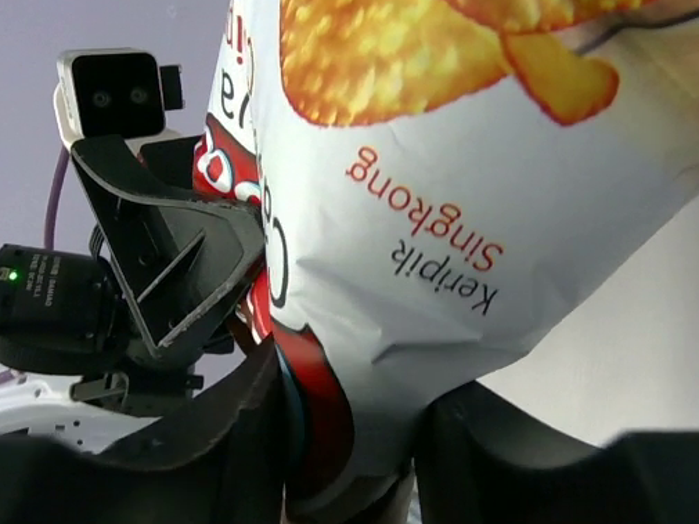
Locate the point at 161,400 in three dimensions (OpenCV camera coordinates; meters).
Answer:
(-0.115, 0.085, 0.332)

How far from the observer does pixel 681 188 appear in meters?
0.07

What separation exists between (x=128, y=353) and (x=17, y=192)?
0.61 metres

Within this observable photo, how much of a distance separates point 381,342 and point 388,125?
3.5 centimetres

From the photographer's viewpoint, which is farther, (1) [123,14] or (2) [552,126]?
(1) [123,14]

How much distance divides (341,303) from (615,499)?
61mm

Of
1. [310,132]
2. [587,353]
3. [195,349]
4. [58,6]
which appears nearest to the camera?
[310,132]

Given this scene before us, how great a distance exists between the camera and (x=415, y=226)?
80mm

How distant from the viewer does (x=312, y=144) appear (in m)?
0.08

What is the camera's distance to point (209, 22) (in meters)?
0.89

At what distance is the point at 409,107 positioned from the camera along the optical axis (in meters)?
0.07

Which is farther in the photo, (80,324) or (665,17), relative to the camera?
(80,324)

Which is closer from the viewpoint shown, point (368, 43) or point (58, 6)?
point (368, 43)

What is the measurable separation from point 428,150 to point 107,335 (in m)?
0.26

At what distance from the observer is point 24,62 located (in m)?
0.78

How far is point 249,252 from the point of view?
17.0cm

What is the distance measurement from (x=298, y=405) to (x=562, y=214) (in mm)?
58

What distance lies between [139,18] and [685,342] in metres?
0.86

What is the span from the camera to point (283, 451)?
9.1 cm

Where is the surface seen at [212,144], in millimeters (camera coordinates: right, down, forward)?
(-46, -39, 181)

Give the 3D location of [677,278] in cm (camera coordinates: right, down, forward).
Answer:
(19.7, 1.0, 32.1)

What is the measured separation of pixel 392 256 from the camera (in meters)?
0.08

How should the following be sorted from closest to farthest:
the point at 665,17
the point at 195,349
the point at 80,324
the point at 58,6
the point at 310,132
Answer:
the point at 665,17
the point at 310,132
the point at 195,349
the point at 80,324
the point at 58,6
